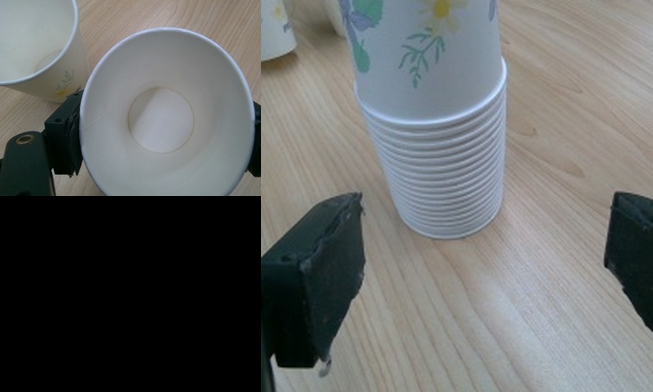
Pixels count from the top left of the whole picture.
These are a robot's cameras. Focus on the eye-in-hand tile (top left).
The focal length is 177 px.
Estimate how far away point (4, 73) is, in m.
0.125
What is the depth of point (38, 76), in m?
0.088
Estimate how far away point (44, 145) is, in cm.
6.1
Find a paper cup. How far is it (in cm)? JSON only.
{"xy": [166, 118], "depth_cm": 12.0}
